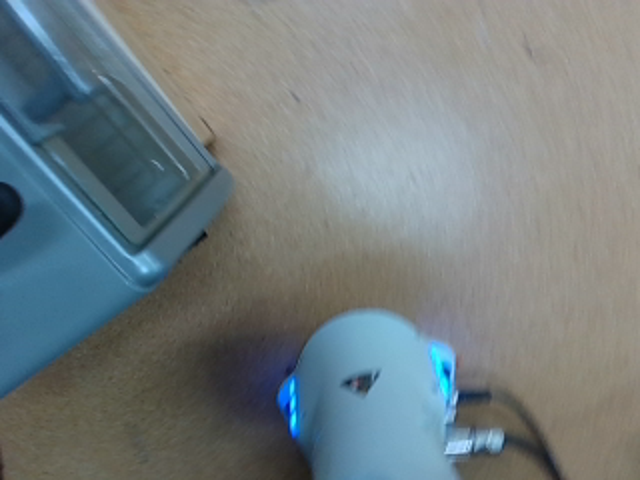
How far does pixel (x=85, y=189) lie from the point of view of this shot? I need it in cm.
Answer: 33.6 centimeters or so.
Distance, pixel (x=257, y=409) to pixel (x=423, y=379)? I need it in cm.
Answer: It comes to 19.7 centimeters.
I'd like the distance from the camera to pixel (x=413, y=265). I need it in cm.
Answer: About 60.9 centimeters from the camera.
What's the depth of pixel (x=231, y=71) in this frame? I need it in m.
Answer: Roughly 0.551 meters from the viewpoint.
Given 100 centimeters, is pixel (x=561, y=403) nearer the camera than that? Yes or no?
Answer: Yes.
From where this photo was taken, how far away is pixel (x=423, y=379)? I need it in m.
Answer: Roughly 0.547 meters.
